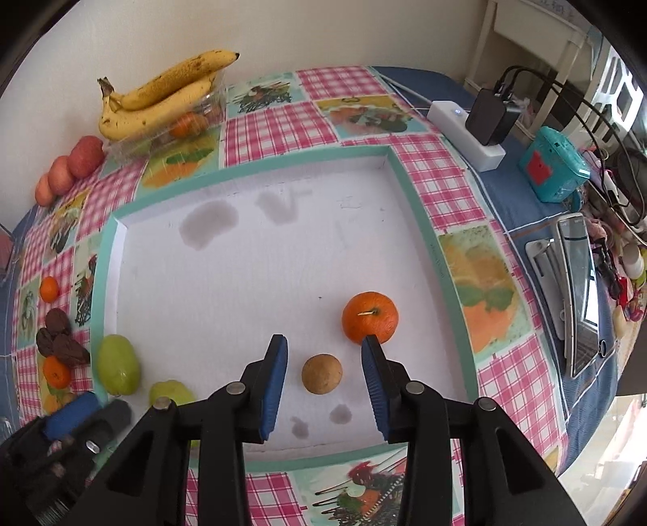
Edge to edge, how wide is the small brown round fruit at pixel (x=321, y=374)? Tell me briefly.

Best guess: 2.6 centimeters.

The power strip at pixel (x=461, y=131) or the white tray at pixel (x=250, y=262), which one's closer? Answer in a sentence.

The white tray is closest.

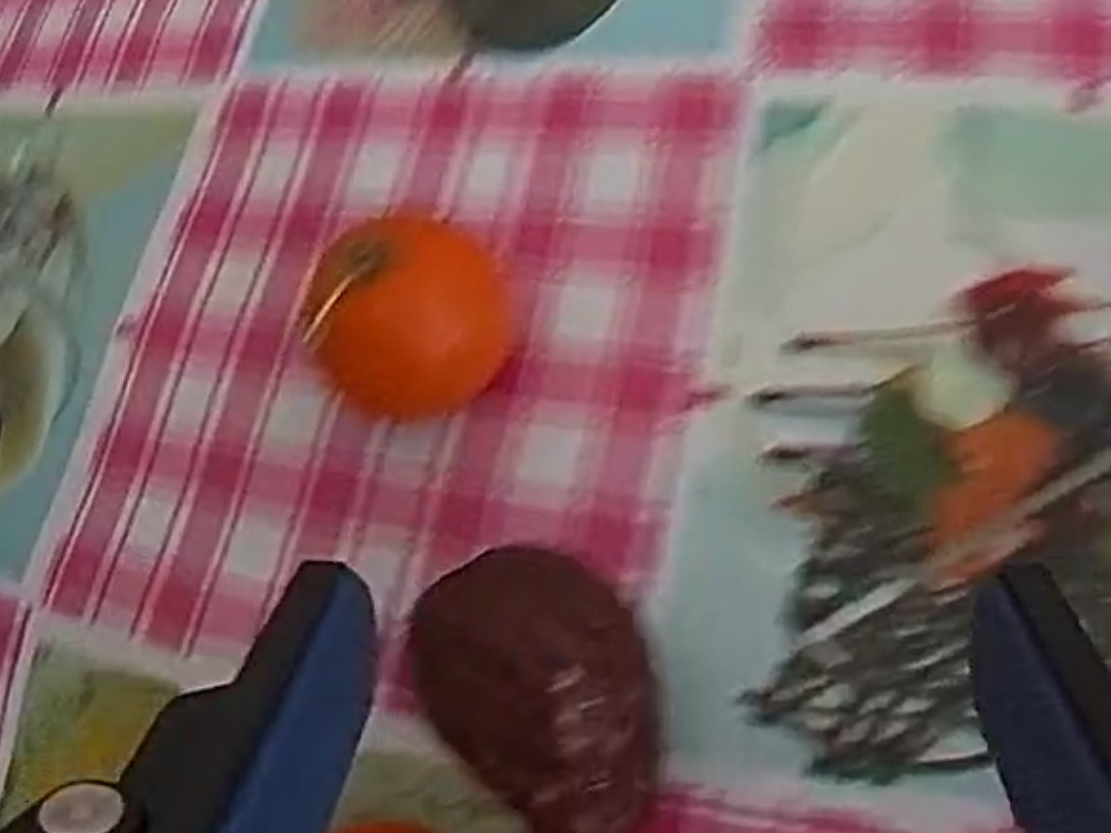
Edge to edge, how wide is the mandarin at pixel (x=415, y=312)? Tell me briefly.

Best guess: 3.4 centimeters.

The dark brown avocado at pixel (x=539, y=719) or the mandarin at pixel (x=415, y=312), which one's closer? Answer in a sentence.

The dark brown avocado is closest.

